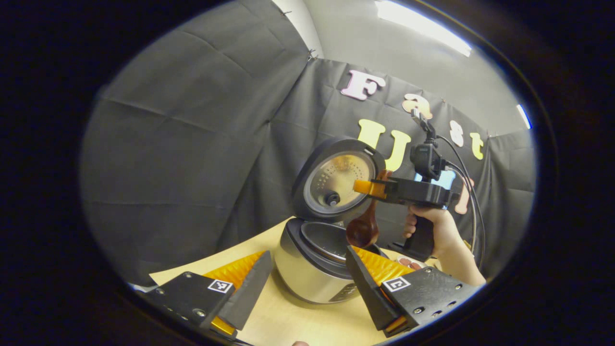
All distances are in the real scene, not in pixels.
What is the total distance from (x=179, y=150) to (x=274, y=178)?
0.568m

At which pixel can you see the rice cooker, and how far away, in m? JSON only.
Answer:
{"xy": [307, 269], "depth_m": 0.225}

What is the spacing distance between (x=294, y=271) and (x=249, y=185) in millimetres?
762

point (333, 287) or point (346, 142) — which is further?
point (346, 142)

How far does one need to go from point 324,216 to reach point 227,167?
0.572 m

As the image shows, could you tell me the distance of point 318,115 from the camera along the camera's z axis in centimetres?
95.4

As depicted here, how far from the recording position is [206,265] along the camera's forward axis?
235mm

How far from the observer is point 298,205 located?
39.6 centimetres

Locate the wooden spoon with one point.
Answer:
(362, 229)

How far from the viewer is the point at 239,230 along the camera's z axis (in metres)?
0.904

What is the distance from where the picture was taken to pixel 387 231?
0.829m

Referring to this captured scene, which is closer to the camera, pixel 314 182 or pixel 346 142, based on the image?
pixel 346 142

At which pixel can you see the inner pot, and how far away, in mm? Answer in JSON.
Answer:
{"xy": [326, 238], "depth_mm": 412}

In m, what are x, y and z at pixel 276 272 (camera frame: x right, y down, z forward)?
(-0.081, 0.284, 0.323)

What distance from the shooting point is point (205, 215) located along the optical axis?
63.5 cm

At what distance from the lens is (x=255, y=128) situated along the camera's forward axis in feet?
2.703

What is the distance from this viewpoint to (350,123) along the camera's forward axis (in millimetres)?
930

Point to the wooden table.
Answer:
[298, 322]

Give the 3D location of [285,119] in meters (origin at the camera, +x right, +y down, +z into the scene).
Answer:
(-0.144, -0.428, 0.938)

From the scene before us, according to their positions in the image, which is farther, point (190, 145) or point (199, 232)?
point (199, 232)

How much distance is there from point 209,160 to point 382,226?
3.462ft
